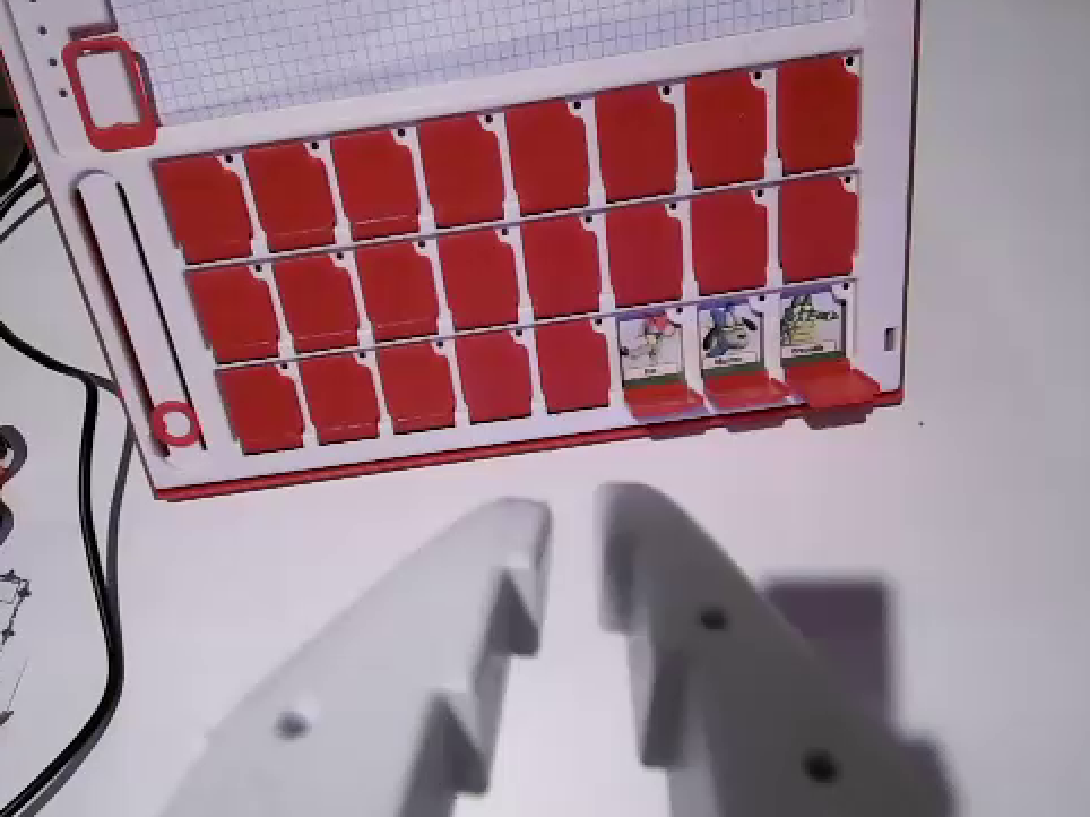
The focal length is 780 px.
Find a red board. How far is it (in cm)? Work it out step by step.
Location: (234, 297)
Opposite edges: (223, 268), (248, 357)
Size in the image = √((248 - 223)² + (357 - 268)²) = 92 px
True size ≈ 3.4 cm
Distance from the camera = focal length · true size / size in the image = 780 · 3.4 / 92 = 28.8 cm
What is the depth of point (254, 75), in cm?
26.7
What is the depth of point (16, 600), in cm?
32.2
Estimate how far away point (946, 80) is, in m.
0.38
